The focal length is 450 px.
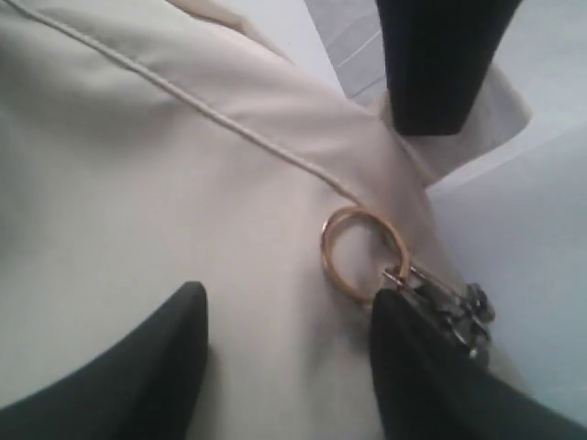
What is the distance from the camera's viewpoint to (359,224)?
0.458 feet

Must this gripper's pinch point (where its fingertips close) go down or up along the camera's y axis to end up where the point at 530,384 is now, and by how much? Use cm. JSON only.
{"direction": "down", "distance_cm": 17.1}

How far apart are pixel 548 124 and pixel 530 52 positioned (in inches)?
2.94

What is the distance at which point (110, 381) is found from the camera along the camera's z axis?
0.072 m

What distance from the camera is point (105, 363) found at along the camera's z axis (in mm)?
77

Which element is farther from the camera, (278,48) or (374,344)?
(278,48)

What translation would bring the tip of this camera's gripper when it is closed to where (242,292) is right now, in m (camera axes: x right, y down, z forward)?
(-0.013, -0.006, 0.005)

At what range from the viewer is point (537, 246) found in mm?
474

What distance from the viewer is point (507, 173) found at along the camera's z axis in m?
0.485

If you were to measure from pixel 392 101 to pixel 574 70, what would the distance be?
387 millimetres

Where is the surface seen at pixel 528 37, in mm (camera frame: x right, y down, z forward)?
(237, -164, 458)

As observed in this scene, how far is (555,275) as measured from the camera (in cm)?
46.7

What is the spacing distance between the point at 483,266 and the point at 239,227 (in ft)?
1.483

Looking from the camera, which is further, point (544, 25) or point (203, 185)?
point (544, 25)

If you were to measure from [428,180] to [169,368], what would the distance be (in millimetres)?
104

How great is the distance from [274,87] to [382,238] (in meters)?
0.062

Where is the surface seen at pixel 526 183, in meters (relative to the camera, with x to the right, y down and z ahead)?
(0.243, -0.017, 0.474)

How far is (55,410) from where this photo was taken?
63 mm

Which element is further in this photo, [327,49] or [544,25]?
[327,49]

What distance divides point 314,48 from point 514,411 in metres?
0.507

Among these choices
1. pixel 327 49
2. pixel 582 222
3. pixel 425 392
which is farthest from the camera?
pixel 327 49

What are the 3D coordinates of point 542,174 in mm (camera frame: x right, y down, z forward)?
(253, -26, 462)

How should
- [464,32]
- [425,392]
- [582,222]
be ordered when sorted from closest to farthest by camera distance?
[425,392] < [464,32] < [582,222]

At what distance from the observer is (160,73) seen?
14.6cm

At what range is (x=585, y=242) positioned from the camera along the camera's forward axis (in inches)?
17.49

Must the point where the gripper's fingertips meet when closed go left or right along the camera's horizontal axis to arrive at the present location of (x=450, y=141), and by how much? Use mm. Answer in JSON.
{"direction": "right", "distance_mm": 53}

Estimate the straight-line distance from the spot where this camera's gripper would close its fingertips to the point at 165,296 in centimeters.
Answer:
3.5
